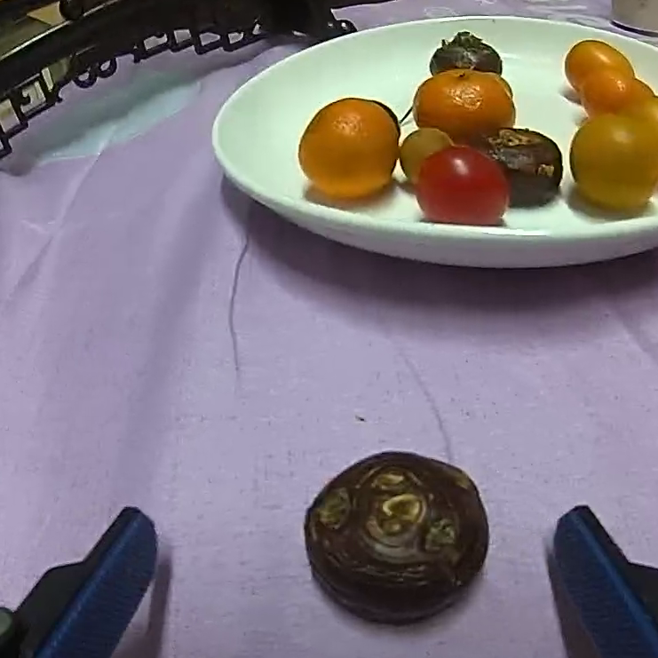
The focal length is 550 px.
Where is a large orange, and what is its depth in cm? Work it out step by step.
Pixel: (351, 139)
Edges: (298, 148), (398, 148)
Size in pixels = 398 - 298 = 100 px
Physical size ~ 3.8 cm
Depth = focal length * physical size / size in pixels = 550 * 3.8 / 100 = 20.9 cm
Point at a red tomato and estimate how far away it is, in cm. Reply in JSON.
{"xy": [459, 184], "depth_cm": 17.3}
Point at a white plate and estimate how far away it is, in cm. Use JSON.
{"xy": [262, 120], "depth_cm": 25.4}
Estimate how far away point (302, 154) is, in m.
0.20
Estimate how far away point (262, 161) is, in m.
0.23
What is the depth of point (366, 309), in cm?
18.3
